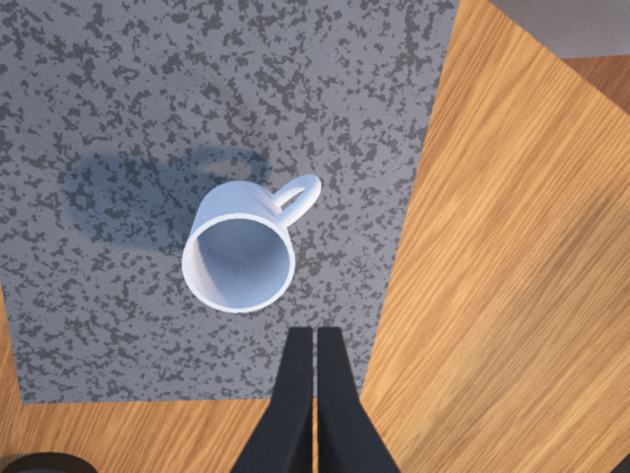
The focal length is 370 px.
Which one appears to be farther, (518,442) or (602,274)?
(518,442)

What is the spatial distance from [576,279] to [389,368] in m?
0.214

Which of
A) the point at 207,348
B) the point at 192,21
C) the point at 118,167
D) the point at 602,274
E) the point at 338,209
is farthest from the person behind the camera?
the point at 602,274

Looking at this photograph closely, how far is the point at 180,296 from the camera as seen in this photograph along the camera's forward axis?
0.316 metres

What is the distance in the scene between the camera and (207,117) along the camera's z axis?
26.6 cm

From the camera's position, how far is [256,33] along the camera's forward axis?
0.826 feet

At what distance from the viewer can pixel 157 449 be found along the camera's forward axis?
0.377 meters

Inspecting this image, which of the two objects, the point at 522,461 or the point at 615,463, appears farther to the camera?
the point at 615,463

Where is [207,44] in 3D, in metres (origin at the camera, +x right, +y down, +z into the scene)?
(-0.072, -0.128, 0.249)

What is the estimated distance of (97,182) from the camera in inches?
10.64

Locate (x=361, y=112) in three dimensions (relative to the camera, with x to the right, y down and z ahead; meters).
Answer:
(0.035, -0.094, 0.284)

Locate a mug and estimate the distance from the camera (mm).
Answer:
(244, 247), 305 mm

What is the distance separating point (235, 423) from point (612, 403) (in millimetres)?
473

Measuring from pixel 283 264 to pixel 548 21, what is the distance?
3.085ft

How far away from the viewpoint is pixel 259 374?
1.189 ft

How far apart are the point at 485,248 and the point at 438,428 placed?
0.231 m

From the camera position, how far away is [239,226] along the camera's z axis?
0.975 ft

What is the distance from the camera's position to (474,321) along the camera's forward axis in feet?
1.263
